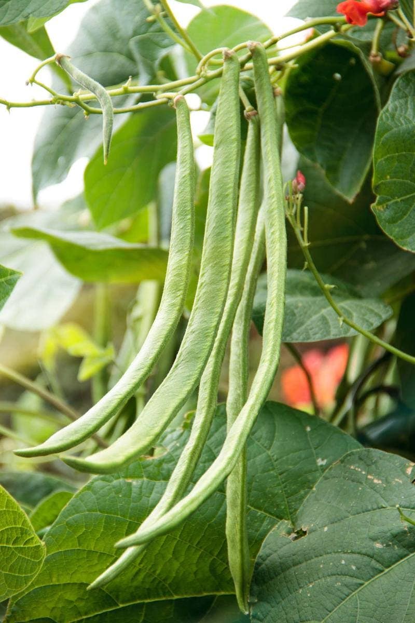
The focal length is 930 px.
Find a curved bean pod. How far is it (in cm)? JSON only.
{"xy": [237, 404], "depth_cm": 40.8}
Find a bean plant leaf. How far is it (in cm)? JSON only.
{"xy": [333, 116], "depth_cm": 54.1}
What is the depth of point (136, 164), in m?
0.64
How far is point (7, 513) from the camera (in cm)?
43.2
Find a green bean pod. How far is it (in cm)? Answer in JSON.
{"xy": [272, 312], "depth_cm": 39.2}
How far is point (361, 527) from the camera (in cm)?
42.8
